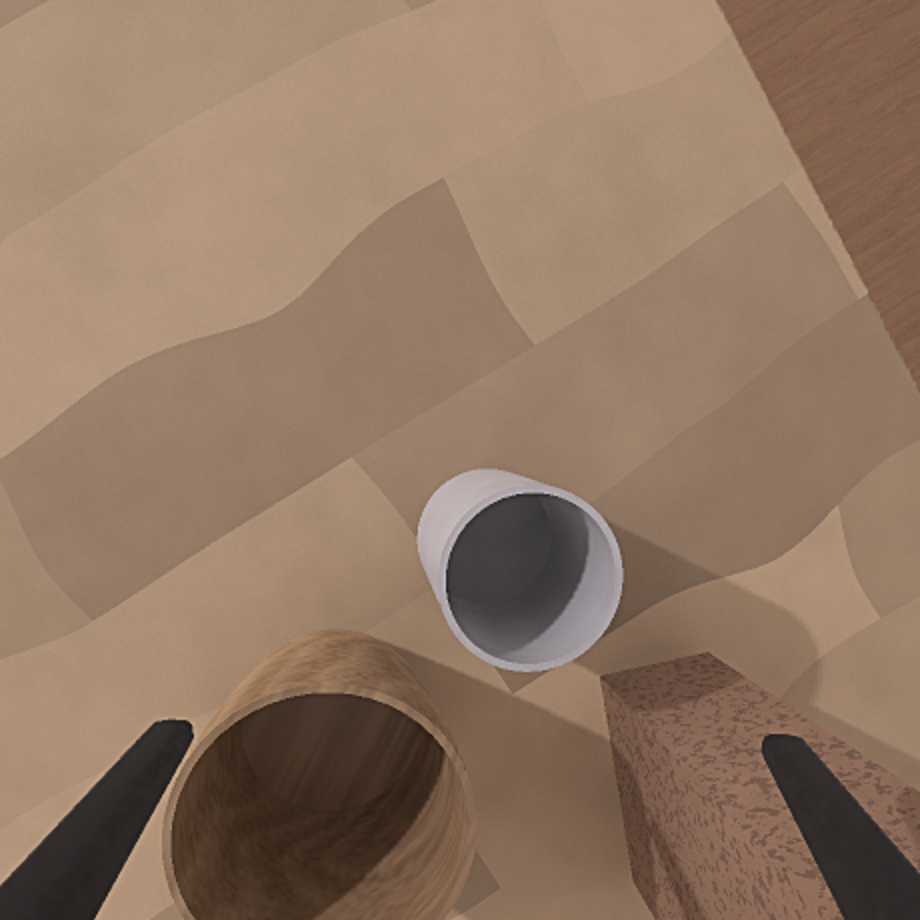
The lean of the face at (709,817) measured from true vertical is 0 deg.
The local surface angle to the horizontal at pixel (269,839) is 84 deg.
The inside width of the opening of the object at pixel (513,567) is 1.7 inches.
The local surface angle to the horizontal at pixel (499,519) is 0 deg.
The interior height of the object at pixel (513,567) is 2.7 inches.
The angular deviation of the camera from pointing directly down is 8 deg.
